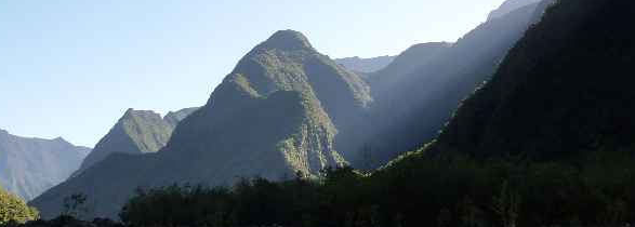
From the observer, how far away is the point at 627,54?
72559mm

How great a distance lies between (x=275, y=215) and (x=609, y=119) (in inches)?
1937

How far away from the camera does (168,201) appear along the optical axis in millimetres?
33625

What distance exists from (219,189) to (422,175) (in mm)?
18815

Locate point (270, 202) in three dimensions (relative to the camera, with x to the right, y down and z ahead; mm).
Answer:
(-2438, 4555, 29715)

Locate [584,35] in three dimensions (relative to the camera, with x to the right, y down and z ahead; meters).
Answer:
(34.97, -10.48, 81.90)

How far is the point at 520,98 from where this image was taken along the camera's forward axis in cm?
7977

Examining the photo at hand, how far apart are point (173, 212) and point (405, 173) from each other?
48.3ft

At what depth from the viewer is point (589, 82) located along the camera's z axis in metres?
73.1

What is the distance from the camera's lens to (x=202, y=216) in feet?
88.8

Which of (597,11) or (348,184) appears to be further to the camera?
(597,11)

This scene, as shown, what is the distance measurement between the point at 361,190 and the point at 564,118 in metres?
55.8

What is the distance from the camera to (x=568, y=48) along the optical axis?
81531 mm

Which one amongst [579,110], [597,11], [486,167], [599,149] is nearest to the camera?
[486,167]

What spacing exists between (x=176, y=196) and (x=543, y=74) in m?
60.7

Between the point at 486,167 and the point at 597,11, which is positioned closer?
the point at 486,167

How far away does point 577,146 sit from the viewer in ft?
212

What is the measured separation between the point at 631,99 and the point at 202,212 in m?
53.3

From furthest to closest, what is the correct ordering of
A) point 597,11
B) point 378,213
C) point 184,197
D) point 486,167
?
point 597,11
point 184,197
point 486,167
point 378,213

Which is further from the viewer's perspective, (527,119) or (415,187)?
(527,119)

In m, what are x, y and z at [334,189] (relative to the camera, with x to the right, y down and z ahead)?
(0.65, 3.16, 24.47)

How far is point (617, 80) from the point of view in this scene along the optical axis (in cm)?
6979

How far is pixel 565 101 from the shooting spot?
73.8 meters
